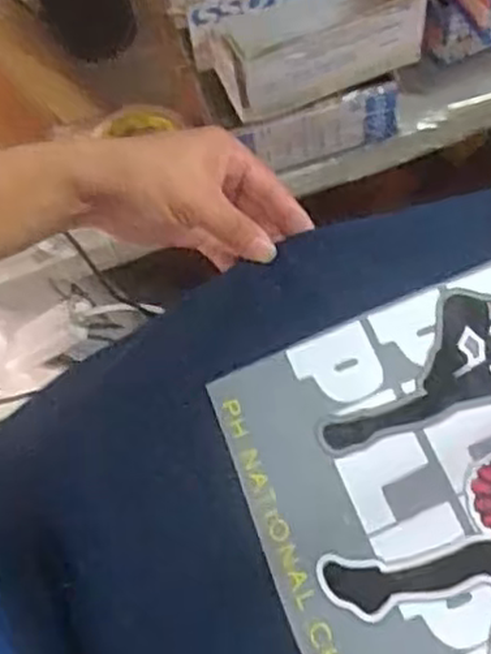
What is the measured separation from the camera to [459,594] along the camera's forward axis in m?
0.42

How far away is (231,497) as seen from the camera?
0.46 m

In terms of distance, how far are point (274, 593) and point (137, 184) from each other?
0.776 feet

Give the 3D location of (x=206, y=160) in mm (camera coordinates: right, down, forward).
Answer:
(-22, -98, 467)

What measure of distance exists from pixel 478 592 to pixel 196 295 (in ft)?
0.76

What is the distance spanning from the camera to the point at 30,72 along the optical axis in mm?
668

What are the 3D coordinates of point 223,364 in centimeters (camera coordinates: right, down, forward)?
(-1.2, 2.1, 48.4)

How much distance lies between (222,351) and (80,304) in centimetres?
31.9

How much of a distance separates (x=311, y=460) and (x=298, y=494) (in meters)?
0.02

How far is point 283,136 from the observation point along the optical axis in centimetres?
64.5

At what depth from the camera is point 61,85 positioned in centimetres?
68.2

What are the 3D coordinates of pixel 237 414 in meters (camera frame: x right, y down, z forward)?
(-0.003, 0.049, 0.471)

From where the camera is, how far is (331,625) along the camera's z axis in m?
0.43

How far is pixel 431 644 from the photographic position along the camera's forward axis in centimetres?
41.8

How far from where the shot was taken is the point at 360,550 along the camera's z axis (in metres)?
0.44

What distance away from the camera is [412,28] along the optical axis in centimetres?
58.0

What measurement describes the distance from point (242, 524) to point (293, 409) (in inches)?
2.68

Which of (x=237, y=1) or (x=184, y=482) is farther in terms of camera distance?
(x=237, y=1)

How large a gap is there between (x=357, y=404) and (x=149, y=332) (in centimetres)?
13.3

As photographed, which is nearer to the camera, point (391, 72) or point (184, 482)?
point (184, 482)
